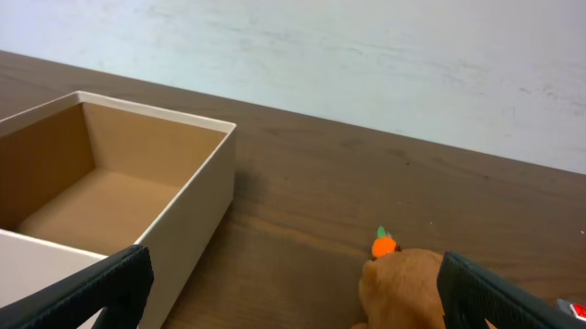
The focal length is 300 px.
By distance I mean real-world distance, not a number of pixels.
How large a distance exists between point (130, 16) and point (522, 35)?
0.680m

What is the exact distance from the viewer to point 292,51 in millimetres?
540

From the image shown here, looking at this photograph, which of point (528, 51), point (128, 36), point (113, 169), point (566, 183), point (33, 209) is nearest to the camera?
point (33, 209)

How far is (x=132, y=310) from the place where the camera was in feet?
0.283

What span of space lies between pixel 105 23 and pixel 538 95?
0.803 meters

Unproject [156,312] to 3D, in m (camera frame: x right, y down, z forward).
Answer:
(-0.095, 0.103, 0.207)

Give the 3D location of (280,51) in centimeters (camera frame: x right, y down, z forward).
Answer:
(-2.3, -20.5, 54.4)

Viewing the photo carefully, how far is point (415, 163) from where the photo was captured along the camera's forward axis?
0.507 meters

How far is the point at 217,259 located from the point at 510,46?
531 millimetres

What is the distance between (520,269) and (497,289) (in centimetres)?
35.1

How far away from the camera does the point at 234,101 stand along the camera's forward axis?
24.00 inches

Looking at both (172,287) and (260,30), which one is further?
(260,30)

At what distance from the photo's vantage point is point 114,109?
31.4 centimetres

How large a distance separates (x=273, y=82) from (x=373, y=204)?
311mm

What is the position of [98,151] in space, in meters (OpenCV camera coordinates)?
(-0.232, -0.015, 0.354)

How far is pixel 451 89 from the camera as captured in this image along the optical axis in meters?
0.520

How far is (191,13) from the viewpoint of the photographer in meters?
0.542

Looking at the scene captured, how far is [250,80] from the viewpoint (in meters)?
0.584

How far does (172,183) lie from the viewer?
13.85 inches

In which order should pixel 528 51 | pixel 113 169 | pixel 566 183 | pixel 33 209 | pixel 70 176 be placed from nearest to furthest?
pixel 33 209 → pixel 70 176 → pixel 113 169 → pixel 528 51 → pixel 566 183

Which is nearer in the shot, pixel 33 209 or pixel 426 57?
pixel 33 209

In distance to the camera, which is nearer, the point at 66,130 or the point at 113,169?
the point at 66,130

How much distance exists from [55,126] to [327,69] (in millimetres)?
412
